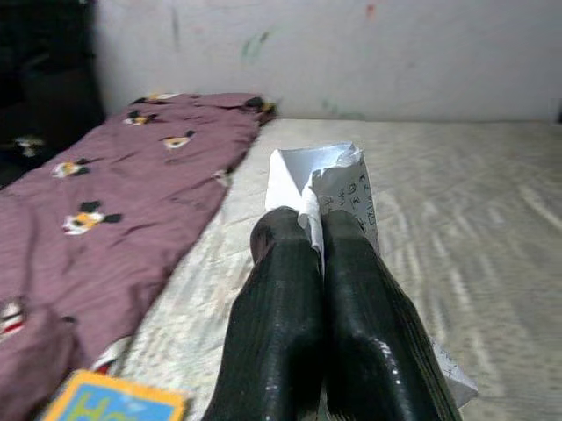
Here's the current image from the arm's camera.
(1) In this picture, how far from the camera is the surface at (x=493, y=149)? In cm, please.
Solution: Approximately 109.2 cm.
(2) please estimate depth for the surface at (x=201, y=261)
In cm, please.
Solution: Approximately 70.4 cm.
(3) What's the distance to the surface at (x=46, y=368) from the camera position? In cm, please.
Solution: Approximately 46.1 cm.
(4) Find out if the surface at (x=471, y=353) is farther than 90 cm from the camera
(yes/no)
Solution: No.
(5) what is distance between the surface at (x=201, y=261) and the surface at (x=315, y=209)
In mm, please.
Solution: Approximately 641 mm.
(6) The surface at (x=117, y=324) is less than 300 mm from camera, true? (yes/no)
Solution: No.
